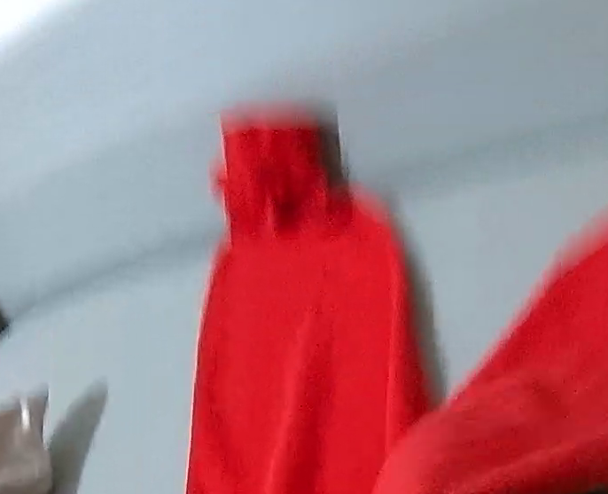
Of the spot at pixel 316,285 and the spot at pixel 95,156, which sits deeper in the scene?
The spot at pixel 95,156

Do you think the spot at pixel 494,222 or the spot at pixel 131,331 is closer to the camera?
The spot at pixel 494,222

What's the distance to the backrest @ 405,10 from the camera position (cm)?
48.3 centimetres

